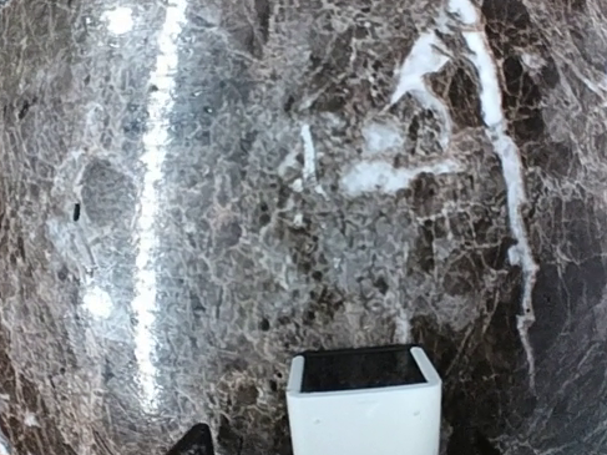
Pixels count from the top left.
Q1. How far is the remote control at (365, 439) from me, looking through this camera? In metres, please.
A1. 0.073

Q2. What distance separates the remote control at (365, 439) from pixel (66, 188)? In metres, please.
A2. 0.092

Q3. Pixel (66, 188) — depth? In metres, please.
A3. 0.100

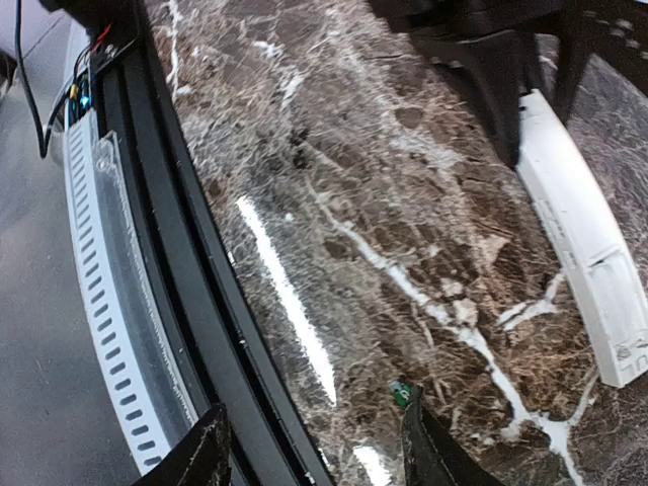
Q4. How far is pixel (77, 135) from me, looking through this camera? In metres, please.
A4. 0.265

Q5. What distance separates the white slotted strip at (110, 304) from pixel (539, 361)? In metres, please.
A5. 0.258

Q6. The white slotted strip at (110, 304) — depth? In metres, please.
A6. 0.208

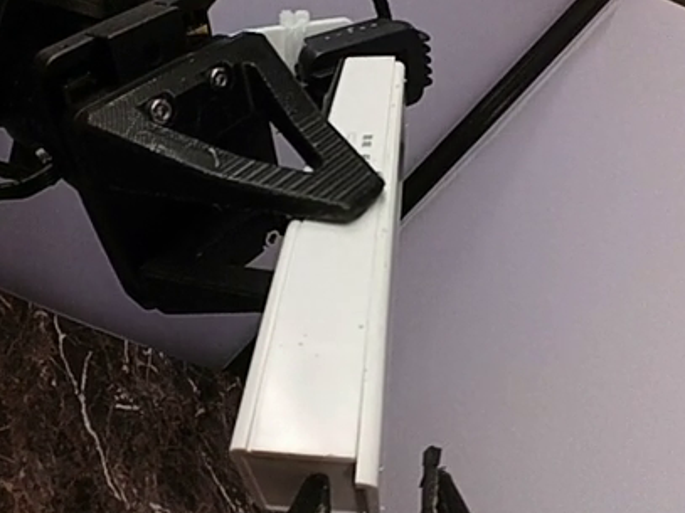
Q7. How far is pixel (648, 466) from me, looking through this camera? In metres, please.
A7. 0.545

Q8. What distance separates the remote control at (332, 303) from pixel (648, 466)? In metres, please.
A8. 0.590

Q9. The remote control at (332, 303) — depth? In metres, please.
A9. 0.115

